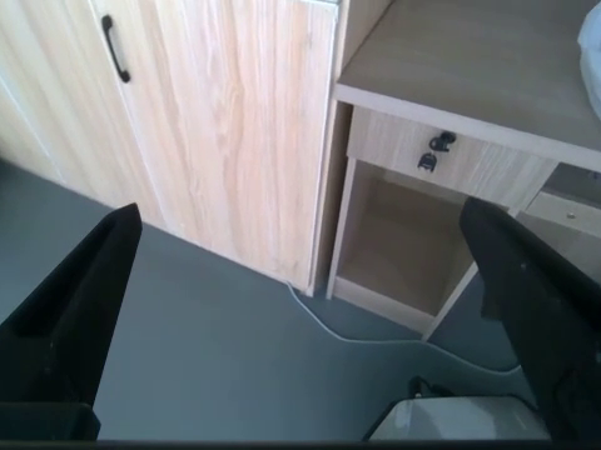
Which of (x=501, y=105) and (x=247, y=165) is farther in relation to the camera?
(x=247, y=165)

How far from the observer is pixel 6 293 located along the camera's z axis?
1082 millimetres

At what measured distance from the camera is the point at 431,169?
24.43 inches

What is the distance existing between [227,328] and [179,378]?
0.560ft

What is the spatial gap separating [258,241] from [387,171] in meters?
0.445

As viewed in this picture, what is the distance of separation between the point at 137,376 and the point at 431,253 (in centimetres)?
79.8

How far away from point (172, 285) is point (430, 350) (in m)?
0.703

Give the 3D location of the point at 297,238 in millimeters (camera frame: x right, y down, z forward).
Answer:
(-8, 29, 901)

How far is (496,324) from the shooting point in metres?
1.105

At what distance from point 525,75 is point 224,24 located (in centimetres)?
43.1

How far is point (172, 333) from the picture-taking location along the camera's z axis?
104.3 centimetres

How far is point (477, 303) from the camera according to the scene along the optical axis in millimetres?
1146

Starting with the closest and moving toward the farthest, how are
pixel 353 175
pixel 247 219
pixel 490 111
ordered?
1. pixel 490 111
2. pixel 353 175
3. pixel 247 219

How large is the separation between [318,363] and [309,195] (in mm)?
466

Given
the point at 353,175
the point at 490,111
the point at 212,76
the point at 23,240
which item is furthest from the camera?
the point at 23,240

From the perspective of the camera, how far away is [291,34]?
556mm

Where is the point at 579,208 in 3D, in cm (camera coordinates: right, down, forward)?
(38.2, -2.3, 60.4)

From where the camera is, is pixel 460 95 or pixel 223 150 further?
pixel 223 150

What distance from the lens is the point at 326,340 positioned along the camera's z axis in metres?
1.059

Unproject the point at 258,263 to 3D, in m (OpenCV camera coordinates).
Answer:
(-0.108, 0.098, 1.044)

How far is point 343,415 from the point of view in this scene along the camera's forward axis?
0.950 metres

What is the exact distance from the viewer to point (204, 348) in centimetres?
102.5

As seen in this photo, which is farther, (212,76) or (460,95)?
(212,76)
